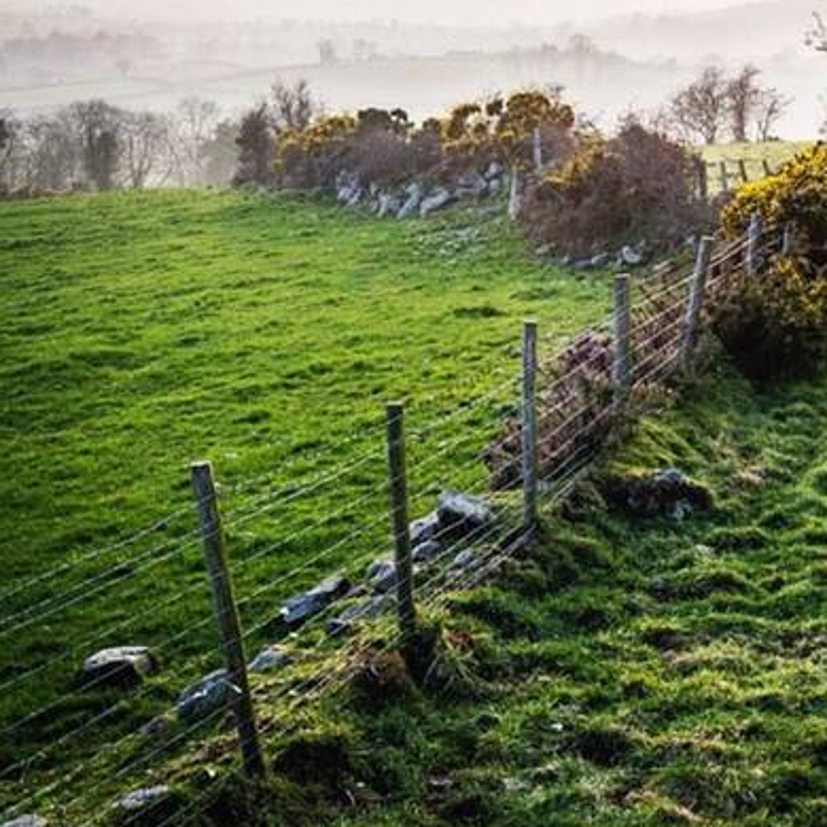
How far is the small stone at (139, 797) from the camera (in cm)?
644.1
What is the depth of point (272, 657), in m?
8.531
